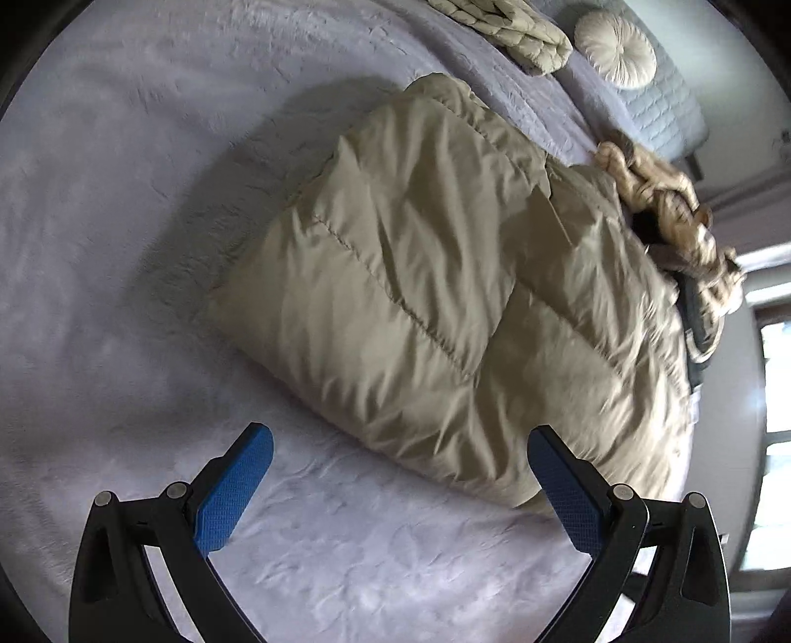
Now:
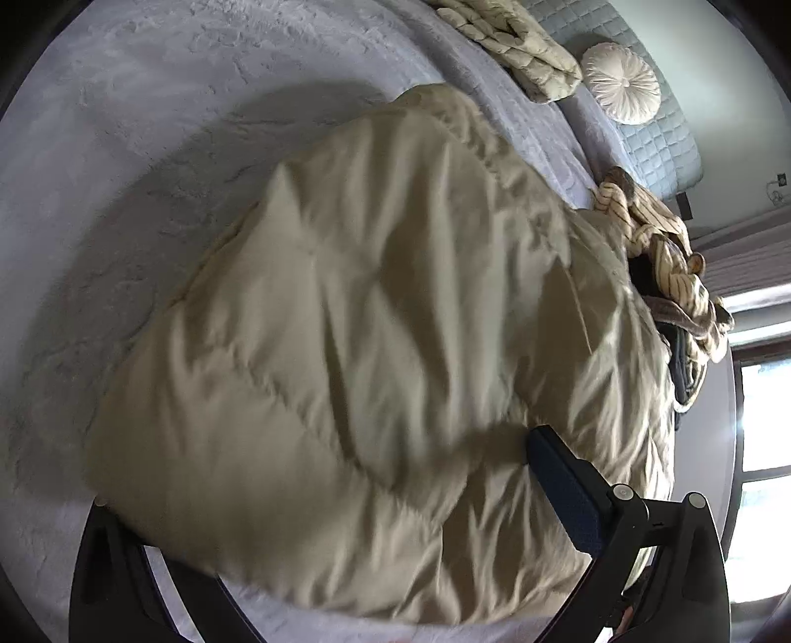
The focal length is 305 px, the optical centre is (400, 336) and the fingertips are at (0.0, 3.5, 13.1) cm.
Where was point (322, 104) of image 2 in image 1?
[351, 95]
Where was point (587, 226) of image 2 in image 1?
[572, 172]
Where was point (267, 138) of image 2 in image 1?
[316, 122]
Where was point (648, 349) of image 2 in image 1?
[635, 264]
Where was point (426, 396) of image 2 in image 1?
[446, 265]
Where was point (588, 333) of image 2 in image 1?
[569, 236]
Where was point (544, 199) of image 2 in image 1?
[524, 149]
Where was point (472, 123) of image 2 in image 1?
[463, 101]
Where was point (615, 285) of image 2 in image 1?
[593, 210]
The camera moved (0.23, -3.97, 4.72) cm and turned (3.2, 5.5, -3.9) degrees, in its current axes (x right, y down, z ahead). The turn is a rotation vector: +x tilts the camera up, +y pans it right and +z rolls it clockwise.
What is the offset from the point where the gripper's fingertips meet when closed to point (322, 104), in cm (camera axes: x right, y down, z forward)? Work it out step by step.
In image 1: (351, 95)
Lens distortion: too large to triangulate
Depth by eye ≈ 13.5 cm
Right of the camera ≈ -4.6 cm
Down from the camera ≈ -13.5 cm
Offset = (right, down, depth) - fingertips = (-4.6, -13.5, 13.5) - (0.0, 3.5, 13.1) = (-4.6, -17.0, 0.4) cm
Would the fingertips close on that exact spot? no
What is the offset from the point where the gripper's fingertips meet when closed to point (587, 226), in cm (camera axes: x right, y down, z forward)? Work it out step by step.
In image 1: (572, 172)
Lens distortion: too large to triangulate
Depth by eye ≈ 15.7 cm
Right of the camera ≈ 11.8 cm
Down from the camera ≈ -6.9 cm
Offset = (right, down, depth) - fingertips = (11.8, -6.9, 15.7) - (0.0, 3.5, 13.1) = (11.8, -10.4, 2.6) cm
Would the fingertips close on that exact spot? no
